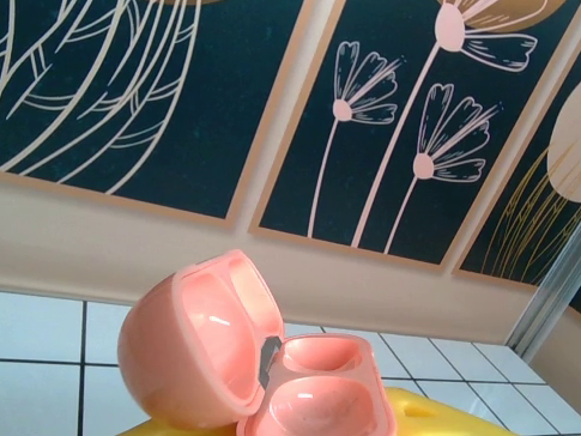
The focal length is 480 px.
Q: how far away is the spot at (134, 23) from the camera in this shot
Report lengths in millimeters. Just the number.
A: 451
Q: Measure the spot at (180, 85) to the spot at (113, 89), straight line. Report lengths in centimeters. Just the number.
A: 6.3
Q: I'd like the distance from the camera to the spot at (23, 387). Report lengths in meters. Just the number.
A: 0.386
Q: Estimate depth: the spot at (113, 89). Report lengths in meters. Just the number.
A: 0.469
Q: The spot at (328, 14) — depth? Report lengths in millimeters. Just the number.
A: 504
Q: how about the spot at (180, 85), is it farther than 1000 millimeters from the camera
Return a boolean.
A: False
